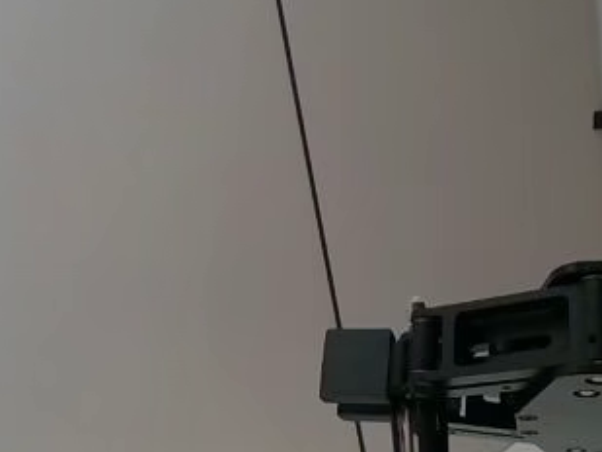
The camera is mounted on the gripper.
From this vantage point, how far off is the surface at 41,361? About 37.8 centimetres from the camera.
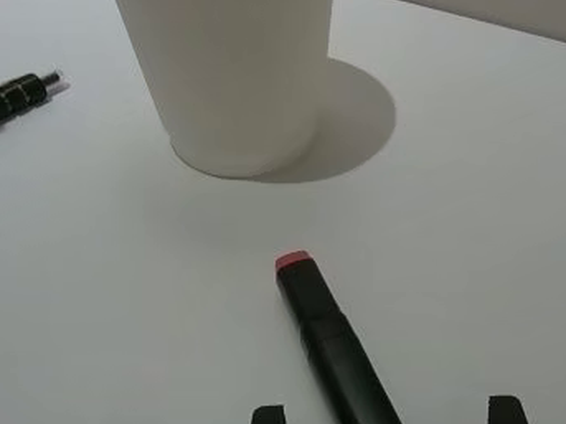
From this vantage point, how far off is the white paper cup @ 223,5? About 21.1 centimetres from the camera.
